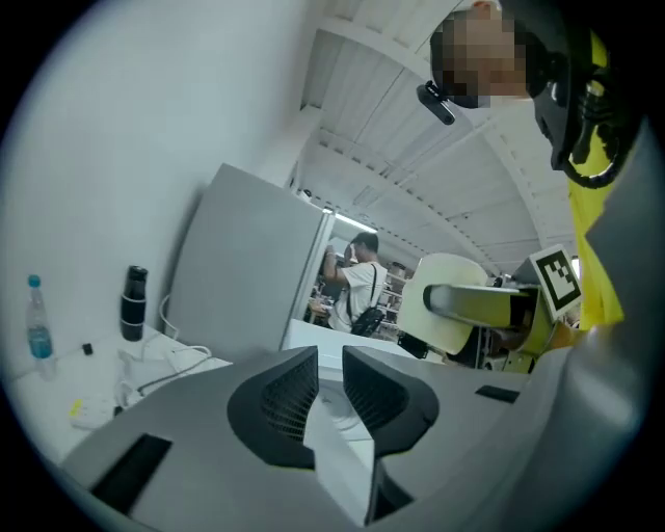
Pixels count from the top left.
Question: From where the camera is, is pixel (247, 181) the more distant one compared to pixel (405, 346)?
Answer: no

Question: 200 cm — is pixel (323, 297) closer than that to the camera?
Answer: no

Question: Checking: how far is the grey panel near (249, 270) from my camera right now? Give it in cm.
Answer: It's about 56.5 cm away.

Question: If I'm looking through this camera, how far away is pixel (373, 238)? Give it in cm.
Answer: 123.9 cm.

